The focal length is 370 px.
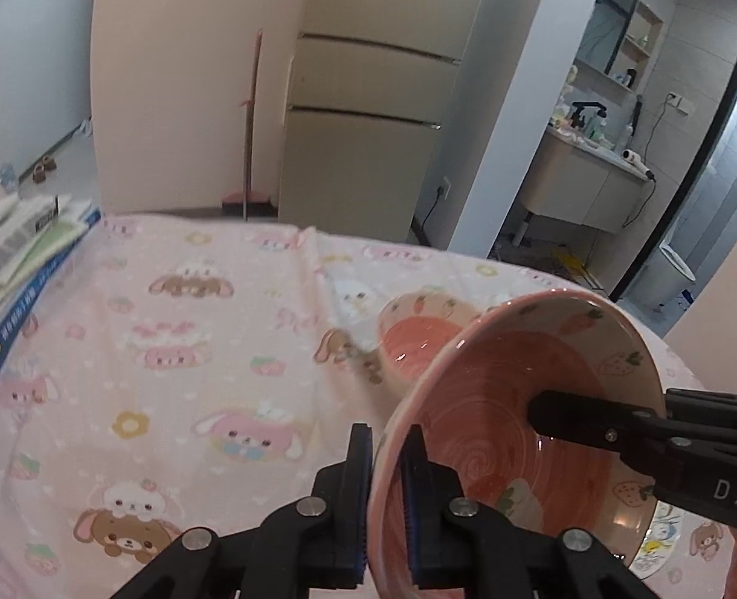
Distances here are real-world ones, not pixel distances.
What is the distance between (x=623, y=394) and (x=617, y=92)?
86.51 inches

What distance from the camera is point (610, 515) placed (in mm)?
103

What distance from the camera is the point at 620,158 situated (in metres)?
1.46

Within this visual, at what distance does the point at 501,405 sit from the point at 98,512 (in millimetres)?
258

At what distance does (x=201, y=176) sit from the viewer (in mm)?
1415

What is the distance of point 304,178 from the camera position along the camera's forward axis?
1.14m

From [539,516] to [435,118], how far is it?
117.7 cm

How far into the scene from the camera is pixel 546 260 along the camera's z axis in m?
1.99

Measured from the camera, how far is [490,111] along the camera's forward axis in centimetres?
121.2

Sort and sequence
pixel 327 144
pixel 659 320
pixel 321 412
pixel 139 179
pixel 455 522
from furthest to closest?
pixel 659 320, pixel 139 179, pixel 327 144, pixel 321 412, pixel 455 522

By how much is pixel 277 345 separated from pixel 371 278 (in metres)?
0.14

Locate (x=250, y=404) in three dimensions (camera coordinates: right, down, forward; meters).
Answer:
(-0.091, 0.078, 0.265)

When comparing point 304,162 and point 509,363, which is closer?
point 509,363

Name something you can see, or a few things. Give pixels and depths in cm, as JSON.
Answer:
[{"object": "beige fridge", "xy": [366, 135], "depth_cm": 107.7}, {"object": "table", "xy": [155, 395], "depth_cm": 24.8}, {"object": "broom", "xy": [249, 129], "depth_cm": 117.2}]

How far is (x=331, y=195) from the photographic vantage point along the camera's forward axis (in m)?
1.21

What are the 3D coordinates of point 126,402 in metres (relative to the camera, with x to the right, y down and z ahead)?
(-0.190, 0.074, 0.236)

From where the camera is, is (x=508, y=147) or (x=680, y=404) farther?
(x=508, y=147)

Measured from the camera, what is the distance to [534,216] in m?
1.98
